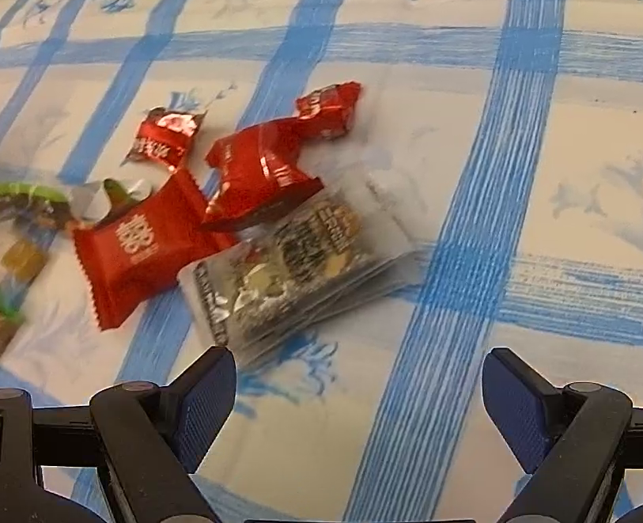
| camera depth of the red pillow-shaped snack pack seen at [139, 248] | 23.8 centimetres |
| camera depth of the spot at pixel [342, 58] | 27.8 centimetres |
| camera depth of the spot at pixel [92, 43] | 38.2 centimetres |
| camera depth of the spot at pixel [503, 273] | 20.1 centimetres |
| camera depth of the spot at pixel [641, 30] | 21.9 centimetres |
